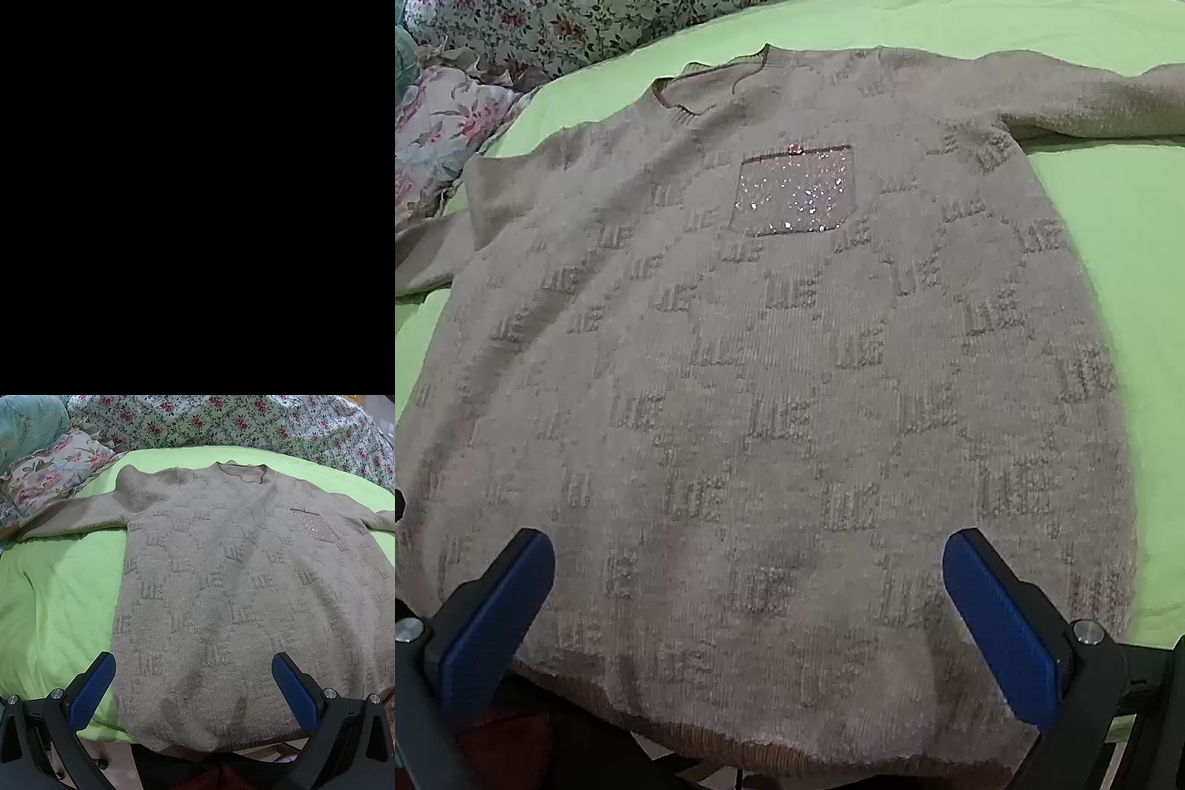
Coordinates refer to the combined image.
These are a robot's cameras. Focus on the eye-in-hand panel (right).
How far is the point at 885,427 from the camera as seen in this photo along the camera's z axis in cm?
17.4

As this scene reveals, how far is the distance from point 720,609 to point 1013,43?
0.463 meters

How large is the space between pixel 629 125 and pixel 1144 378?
449 mm

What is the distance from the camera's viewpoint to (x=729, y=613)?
0.511 feet

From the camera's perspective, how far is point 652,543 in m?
0.179

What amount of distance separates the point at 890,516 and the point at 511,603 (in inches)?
4.82

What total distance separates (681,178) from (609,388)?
0.163 meters

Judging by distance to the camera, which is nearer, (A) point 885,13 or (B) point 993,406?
(B) point 993,406

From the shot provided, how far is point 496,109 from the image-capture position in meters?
0.510

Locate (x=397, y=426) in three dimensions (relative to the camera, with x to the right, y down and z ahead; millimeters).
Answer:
(-318, 24, 279)

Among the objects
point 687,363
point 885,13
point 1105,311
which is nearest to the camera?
point 1105,311

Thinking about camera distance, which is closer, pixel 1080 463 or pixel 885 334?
pixel 1080 463

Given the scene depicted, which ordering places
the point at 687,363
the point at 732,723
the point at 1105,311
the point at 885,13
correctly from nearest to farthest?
the point at 732,723, the point at 1105,311, the point at 687,363, the point at 885,13

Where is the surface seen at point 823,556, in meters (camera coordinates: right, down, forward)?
(0.013, 0.057, 0.158)

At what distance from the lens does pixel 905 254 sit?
20.9 centimetres

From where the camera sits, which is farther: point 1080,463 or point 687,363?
point 687,363

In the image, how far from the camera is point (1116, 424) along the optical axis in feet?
0.459

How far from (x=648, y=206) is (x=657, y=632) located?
0.849 ft

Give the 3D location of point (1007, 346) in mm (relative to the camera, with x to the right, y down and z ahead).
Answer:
(88, -20, 172)

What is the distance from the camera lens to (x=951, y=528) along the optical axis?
0.148m

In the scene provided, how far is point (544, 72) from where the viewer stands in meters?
0.548

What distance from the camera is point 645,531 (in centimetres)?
18.2

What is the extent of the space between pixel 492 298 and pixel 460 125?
1.502ft
